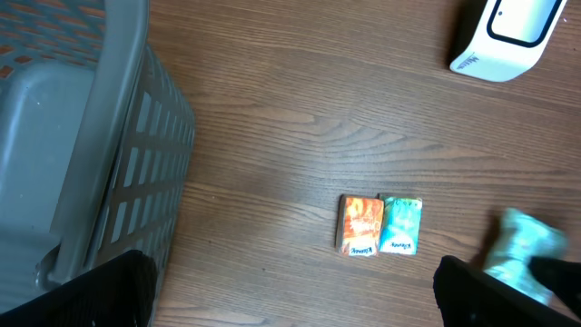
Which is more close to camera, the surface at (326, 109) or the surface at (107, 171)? the surface at (107, 171)
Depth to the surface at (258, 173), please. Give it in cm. 40.3 cm
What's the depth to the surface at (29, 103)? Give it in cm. 36.3 cm
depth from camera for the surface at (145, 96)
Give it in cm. 18.6 cm
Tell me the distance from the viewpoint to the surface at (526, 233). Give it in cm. 38.5 cm
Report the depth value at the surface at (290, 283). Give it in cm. 40.2 cm
